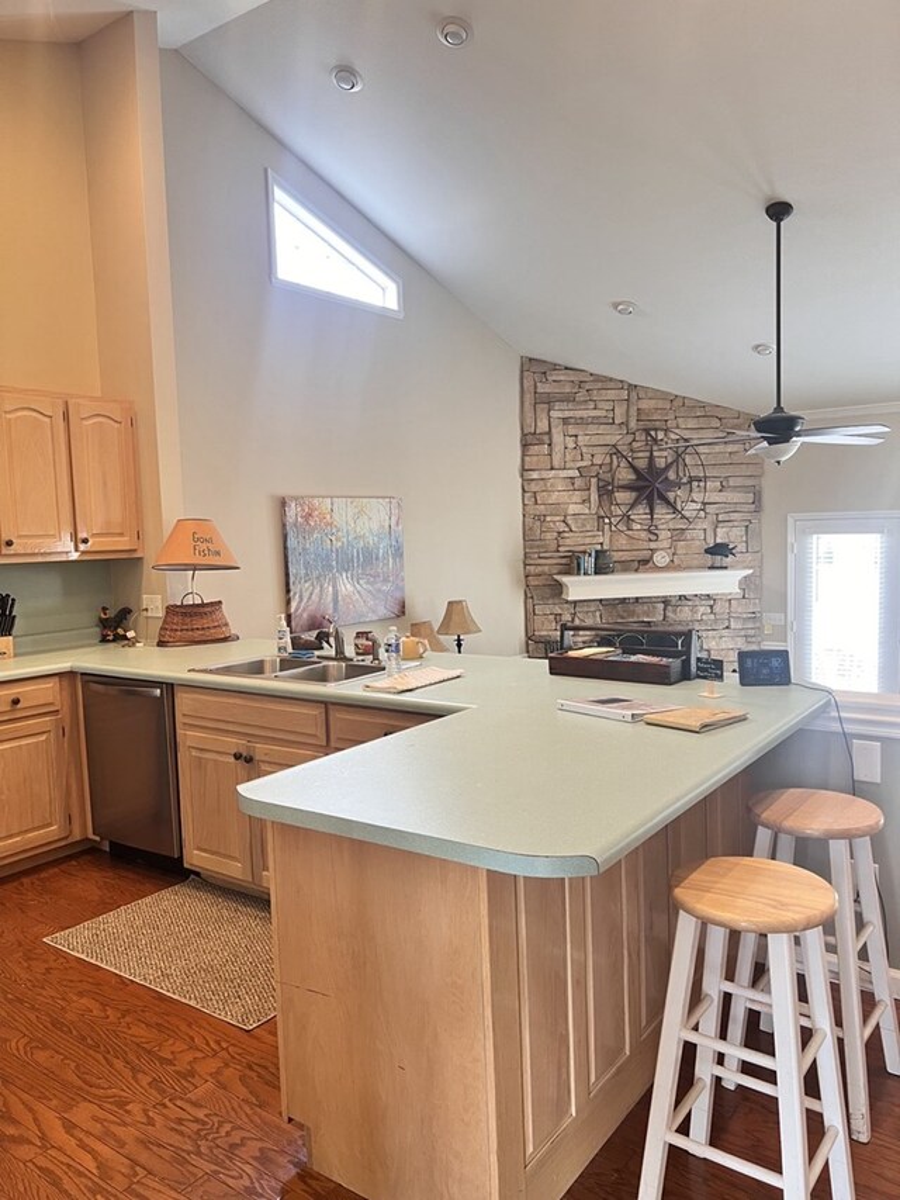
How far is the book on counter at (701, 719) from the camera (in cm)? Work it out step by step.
Edge pixels: (642, 719), (747, 719)
Actual size ≈ 26.7 cm
Size in the image = 747 - 642 = 105 px
Focal length ≈ 850 px
Depth = focal length · actual size / size in the image = 850 · 26.7 / 105 = 216.1 cm
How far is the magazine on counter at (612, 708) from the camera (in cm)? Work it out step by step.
Edge pixels: (557, 704), (668, 710)
Actual size ≈ 30.6 cm
Size in the image = √((668 - 557)² + (710 - 704)²) = 111 px
Depth = focal length · actual size / size in the image = 850 · 30.6 / 111 = 234.3 cm
